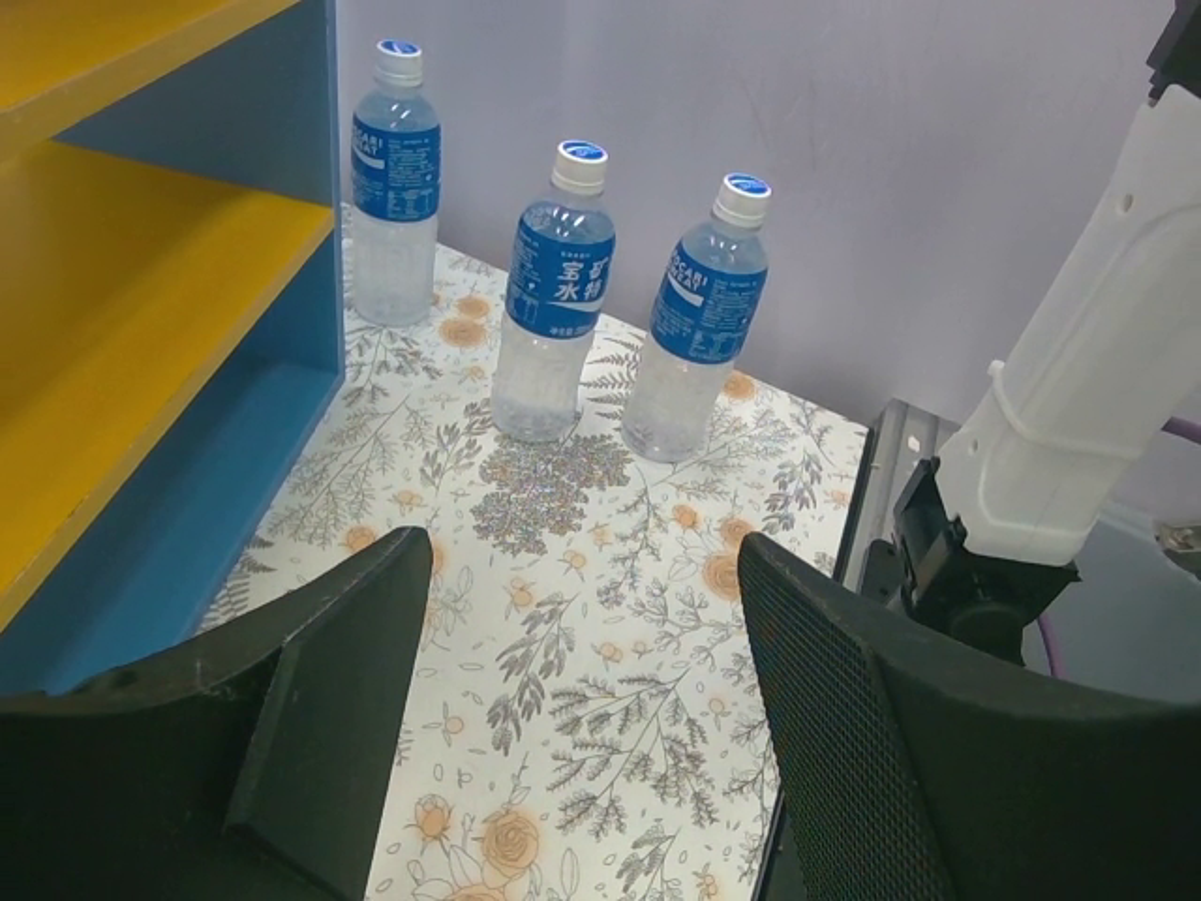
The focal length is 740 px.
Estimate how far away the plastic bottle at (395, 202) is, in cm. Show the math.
Real span ≈ 20.9 cm
Edges: (395, 42), (395, 325)
Span in pixels = 325 - 42 = 283 px
Depth = focal length × real span / span in pixels = 740 × 20.9 / 283 = 54.7 cm
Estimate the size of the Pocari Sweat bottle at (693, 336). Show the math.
Real span ≈ 21.0 cm
Edges: (650, 459), (750, 178)
Span in pixels = √((750 - 650)² + (459 - 178)²) = 298 px
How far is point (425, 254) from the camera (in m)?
0.58
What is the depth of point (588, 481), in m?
0.53
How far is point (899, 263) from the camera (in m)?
0.60
